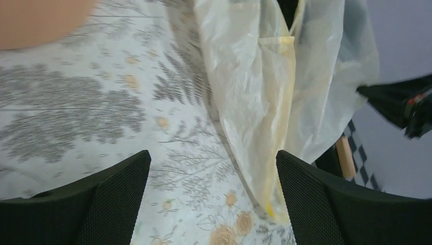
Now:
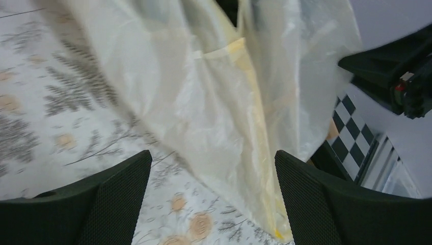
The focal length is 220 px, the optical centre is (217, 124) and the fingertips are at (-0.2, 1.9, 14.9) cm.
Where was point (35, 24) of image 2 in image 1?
[157, 27]
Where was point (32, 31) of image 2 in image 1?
[154, 32]
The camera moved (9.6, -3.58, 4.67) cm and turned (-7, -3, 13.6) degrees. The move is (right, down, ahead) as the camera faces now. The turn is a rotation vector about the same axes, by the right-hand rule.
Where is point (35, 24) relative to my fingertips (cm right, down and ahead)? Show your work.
In image 1: (157, 27)
Lens distortion: small
Corrected for the turn = (157, 27) rotated by (7, 3, -13.6) degrees = (141, 12)
Parallax in x = 141 − 35 = 106 px
Pixels from centre = 141 − 217 = -76 px
Depth = (focal length × move right − pixels from centre × move ahead) / parallax = (220 × 9.6 − (-76) × 4.67) / 106 = (2112 − (-354.92)) / 106 = 2466.92 / 106 = 23.3 cm
Right of the camera ≈ -19.5 cm
Down from the camera ≈ -10.7 cm
Offset = (right, down, depth) − fingertips = (-19.5, -10.7, 23.3) − (-0.2, 1.9, 14.9) = (-19.3, -12.6, 8.4) cm
Between the fingers? no
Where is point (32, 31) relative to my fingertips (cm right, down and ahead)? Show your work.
In image 1: (154, 32)
Lens distortion: small
Corrected for the turn = (154, 32) rotated by (7, 3, -13.6) degrees = (139, 18)
Parallax in x = 139 − 32 = 107 px
Pixels from centre = 139 − 217 = -78 px
Depth = (focal length × move right − pixels from centre × move ahead) / parallax = (220 × 9.6 − (-78) × 4.67) / 107 = (2112 − (-364.26)) / 107 = 2476.26 / 107 = 23.1 cm
Right of the camera ≈ -19.7 cm
Down from the camera ≈ -9.9 cm
Offset = (right, down, depth) − fingertips = (-19.7, -9.9, 23.1) − (-0.2, 1.9, 14.9) = (-19.5, -11.8, 8.2) cm
Between the fingers? no
